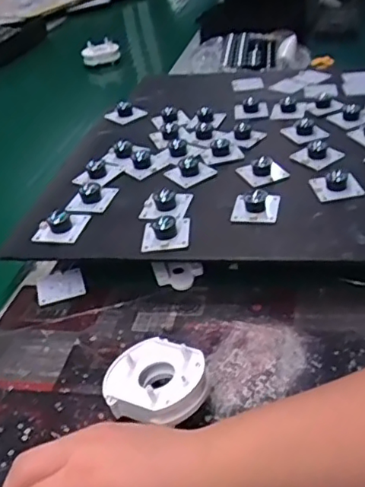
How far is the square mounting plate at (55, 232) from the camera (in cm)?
53.3
